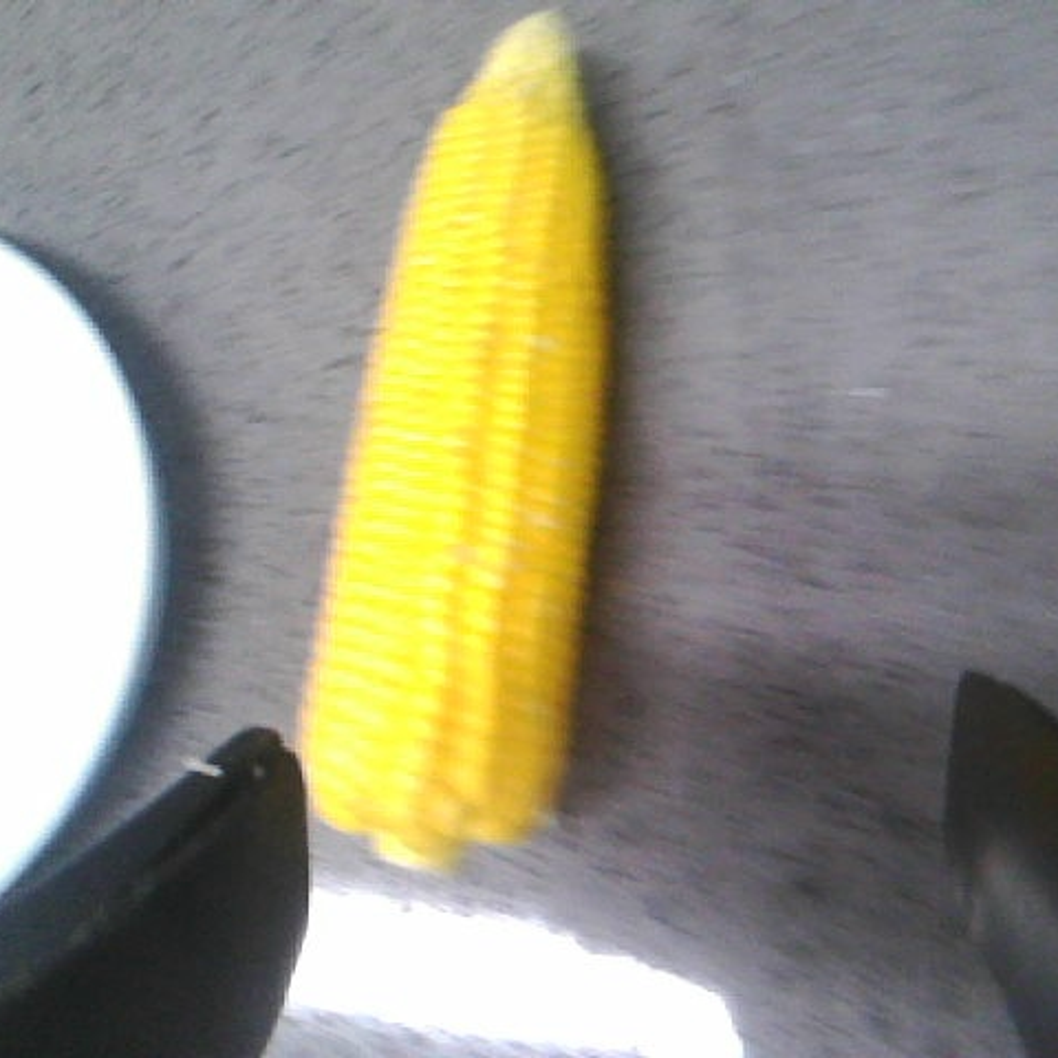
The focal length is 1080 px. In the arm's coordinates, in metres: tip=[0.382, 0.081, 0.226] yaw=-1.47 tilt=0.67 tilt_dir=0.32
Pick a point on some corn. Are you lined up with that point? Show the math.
Corn: pixel (435, 717)
Where the gripper would land if lowered vertically: (732, 813)
Gap right in the image ≈ -0.046 m
Gap up in the image ≈ 0.016 m
Image right, in the arm's axes = (cos(yaw), sin(yaw)) = (cos(-1.47), sin(-1.47)) = (0.101, -0.995)
Image up, in the arm's axes = (-sin(yaw), cos(yaw)) = (0.995, 0.101)
Move = gap right × image right + gap up × image up = -0.046 × (0.101, -0.995) + 0.016 × (0.995, 0.101) = (0.011, 0.047) m
New position = tip + move = (0.382, 0.081) + (0.011, 0.047) = (0.393, 0.128) m
Length of the move = √(0.011² + 0.047²) = 0.048 m
Lined up (within 0.02 m)? 0.048 ≥ 0.02, so no
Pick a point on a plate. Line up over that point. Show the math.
Plate: pixel (38, 541)
Where the gripper would land if lowered vertically: (732, 813)
Gap right in the image ≈ -0.154 m
Gap up in the image ≈ 0.064 m
Image right, in the arm's axes = (cos(yaw), sin(yaw)) = (cos(-1.47), sin(-1.47)) = (0.101, -0.995)
Image up, in the arm's axes = (-sin(yaw), cos(yaw)) = (0.995, 0.101)
Move = gap right × image right + gap up × image up = -0.154 × (0.101, -0.995) + 0.064 × (0.995, 0.101) = (0.048, 0.160) m
New position = tip + move = (0.382, 0.081) + (0.048, 0.160) = (0.430, 0.241) m
Length of the move = √(0.048² + 0.160²) = 0.167 m
Lined up before the move (within 0.02 m)? 0.167 ≥ 0.02, so no
